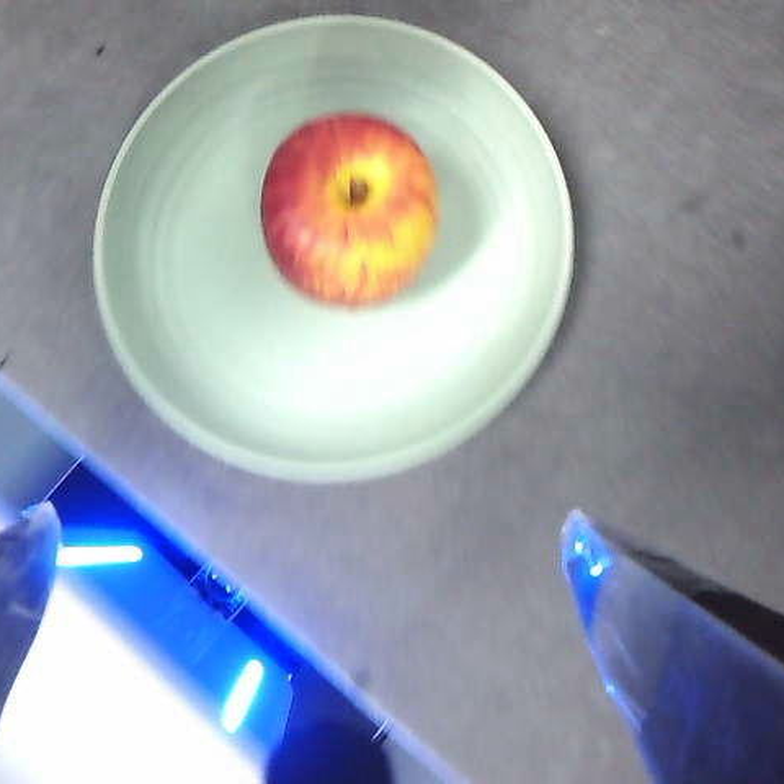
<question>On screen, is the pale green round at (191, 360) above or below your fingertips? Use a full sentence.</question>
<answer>In the image, the pale green round at (191, 360) is above the fingertips.</answer>
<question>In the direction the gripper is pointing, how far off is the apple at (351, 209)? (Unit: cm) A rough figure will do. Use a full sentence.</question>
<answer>In the gripper's forward direction, the gap from the tips to the apple at (351, 209) measures 15 centimeters.</answer>
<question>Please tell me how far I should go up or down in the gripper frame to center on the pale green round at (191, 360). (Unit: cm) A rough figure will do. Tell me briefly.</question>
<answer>Shift 4 centimeters down.</answer>
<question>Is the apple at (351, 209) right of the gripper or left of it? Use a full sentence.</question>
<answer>To center on the apple at (351, 209), the arm must translate right.</answer>
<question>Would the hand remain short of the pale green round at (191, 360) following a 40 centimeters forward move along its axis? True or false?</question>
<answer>False</answer>
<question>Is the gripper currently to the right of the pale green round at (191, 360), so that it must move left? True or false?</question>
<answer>True</answer>
